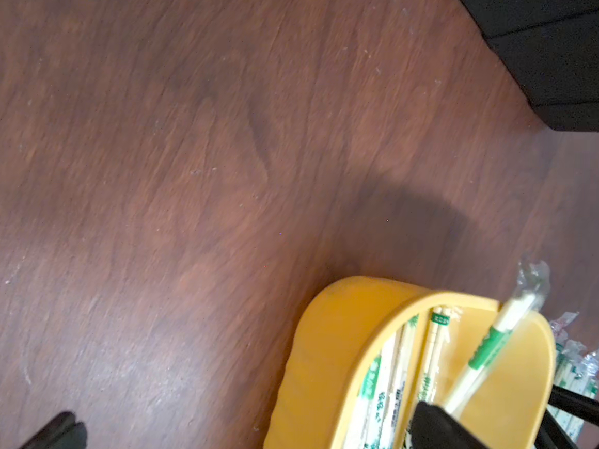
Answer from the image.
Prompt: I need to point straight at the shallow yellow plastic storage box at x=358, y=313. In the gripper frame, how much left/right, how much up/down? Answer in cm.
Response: 4.9 right and 2.4 down

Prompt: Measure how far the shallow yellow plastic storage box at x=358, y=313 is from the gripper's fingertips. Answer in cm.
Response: 8.5

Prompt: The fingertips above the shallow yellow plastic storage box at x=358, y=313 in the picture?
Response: no

